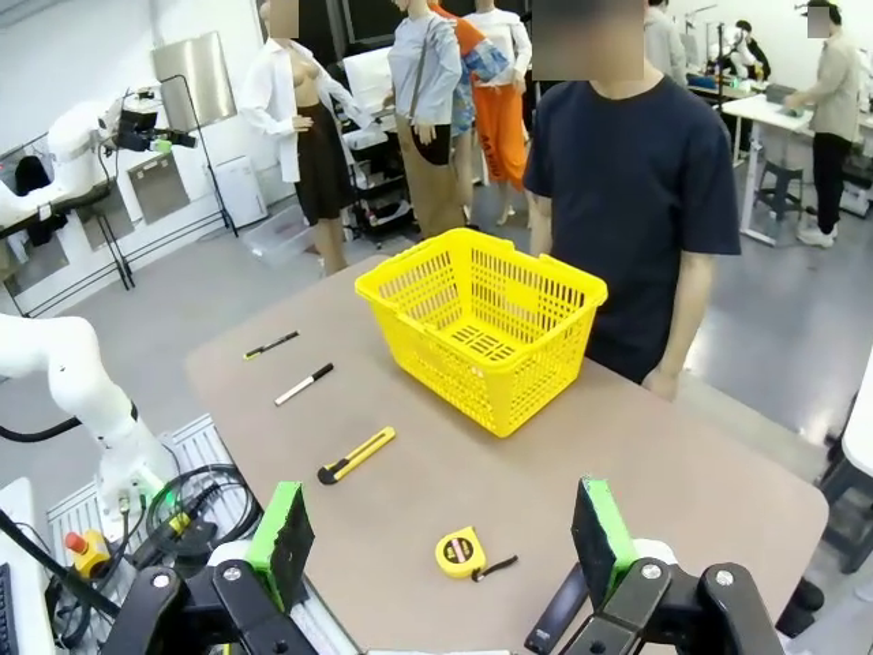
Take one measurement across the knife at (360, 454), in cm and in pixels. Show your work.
Real size ≈ 14.2 cm
Endpoints: (319, 481), (394, 433)
Apparent size = √((394 − 319)² + (481 − 433)²) = 89 px
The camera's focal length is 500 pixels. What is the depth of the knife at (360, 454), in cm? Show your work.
Distance = focal length × real size / apparent size = 500 × 14.2 / 89 = 79.8 cm
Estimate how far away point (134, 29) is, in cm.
298.1
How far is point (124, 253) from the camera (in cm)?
376.2
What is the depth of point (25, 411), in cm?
248.4
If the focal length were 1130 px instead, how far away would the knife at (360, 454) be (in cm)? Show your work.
Distance = focal length × real size / apparent size = 1130 × 14.2 / 89 = 180.3 cm
